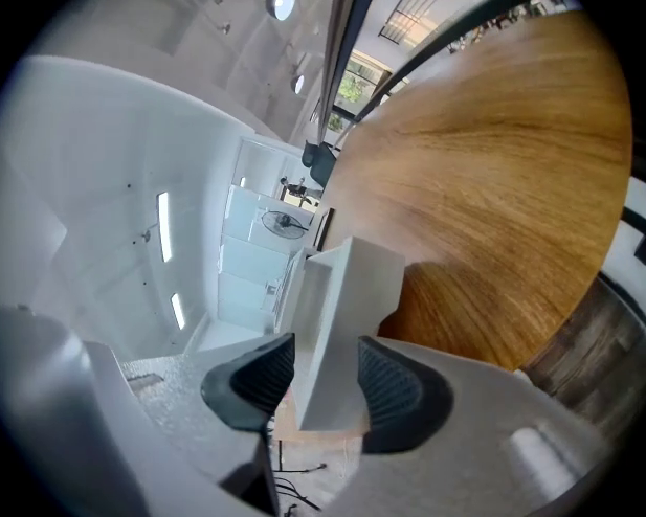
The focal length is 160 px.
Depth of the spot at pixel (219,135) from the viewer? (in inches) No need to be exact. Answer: Looks like 89 in.
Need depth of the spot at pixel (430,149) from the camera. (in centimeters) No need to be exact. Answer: Somewhere near 14 cm.
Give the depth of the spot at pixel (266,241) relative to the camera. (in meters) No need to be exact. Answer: Around 3.35 m.
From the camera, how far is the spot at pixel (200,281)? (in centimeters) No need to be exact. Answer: Maybe 379 cm.
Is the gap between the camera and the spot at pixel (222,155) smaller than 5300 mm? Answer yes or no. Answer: yes
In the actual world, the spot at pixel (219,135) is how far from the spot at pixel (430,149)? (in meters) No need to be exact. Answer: Just about 3.73 m.
